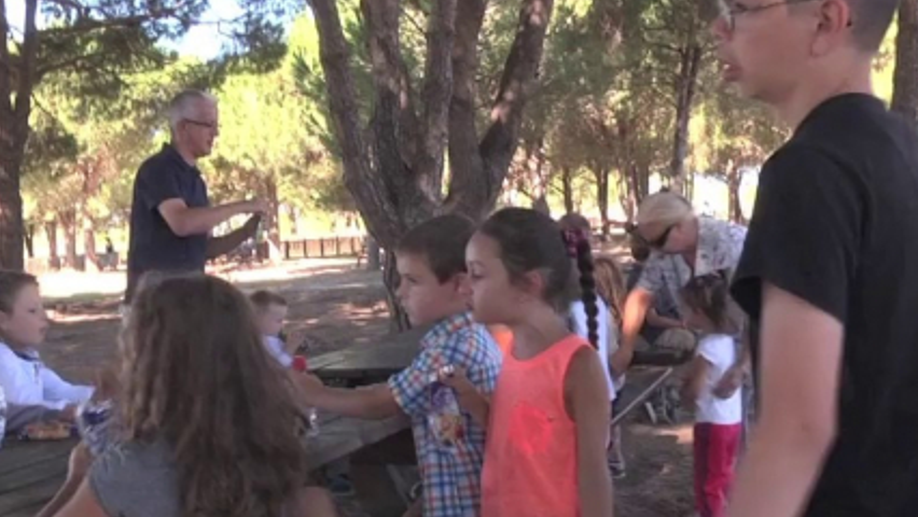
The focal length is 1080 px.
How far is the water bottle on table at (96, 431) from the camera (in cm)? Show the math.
Edges: (96, 400), (90, 453)
True size ≈ 12.6 cm
Size in pixels = √((96 - 90)² + (453 - 400)²) = 53 px
Depth = focal length · true size / size in pixels = 1080 · 12.6 / 53 = 256.8 cm
